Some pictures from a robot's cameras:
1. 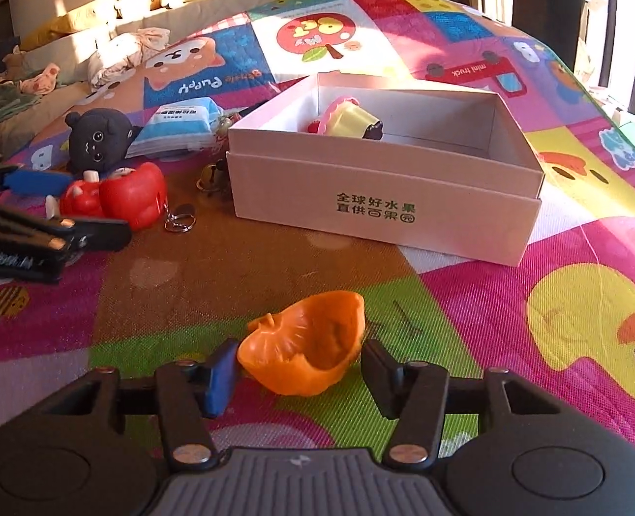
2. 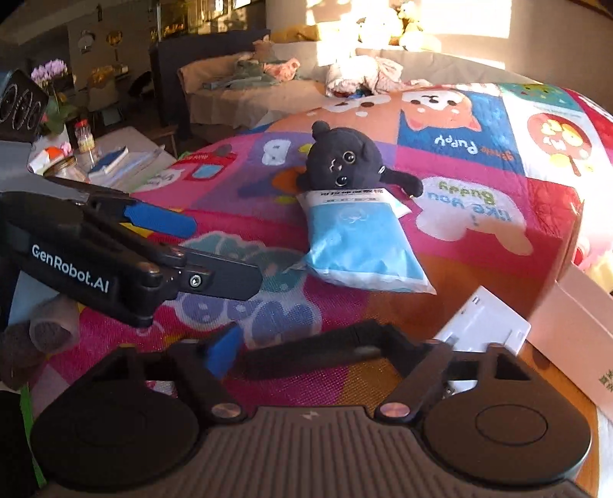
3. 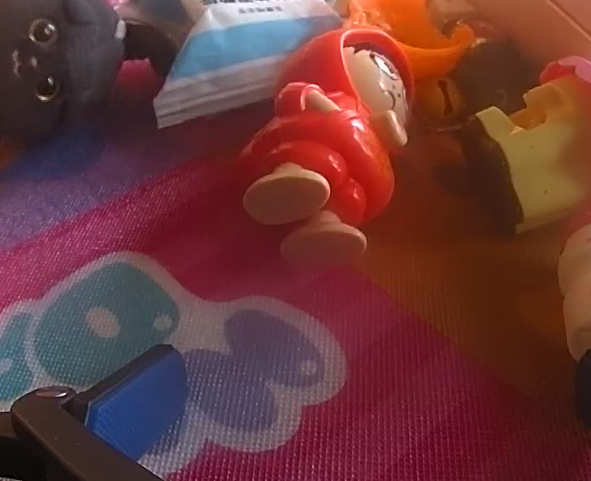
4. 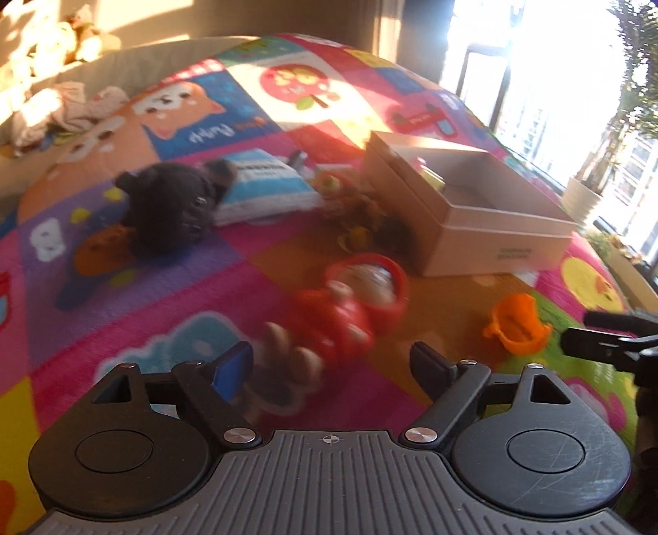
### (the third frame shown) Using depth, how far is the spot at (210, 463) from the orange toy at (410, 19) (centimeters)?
It's about 19.0cm.

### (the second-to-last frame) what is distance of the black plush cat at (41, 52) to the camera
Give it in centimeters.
20.6cm.

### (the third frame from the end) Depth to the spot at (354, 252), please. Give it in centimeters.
Its depth is about 16.1cm.

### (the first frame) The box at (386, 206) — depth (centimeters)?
21.6cm, roughly.

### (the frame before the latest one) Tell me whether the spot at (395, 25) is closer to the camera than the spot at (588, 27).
No.

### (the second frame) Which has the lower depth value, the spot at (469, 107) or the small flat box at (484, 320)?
That's the small flat box at (484, 320).

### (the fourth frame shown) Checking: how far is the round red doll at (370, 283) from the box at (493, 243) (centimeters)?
About 15.0cm.

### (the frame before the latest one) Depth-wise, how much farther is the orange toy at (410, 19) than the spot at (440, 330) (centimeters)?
The orange toy at (410, 19) is 7.5cm farther back.

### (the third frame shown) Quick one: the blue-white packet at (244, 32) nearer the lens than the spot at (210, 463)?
No.

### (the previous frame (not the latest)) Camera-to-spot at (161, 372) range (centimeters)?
About 13.5cm from the camera.

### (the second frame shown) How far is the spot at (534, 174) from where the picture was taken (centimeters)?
I'd estimate 29.8cm.

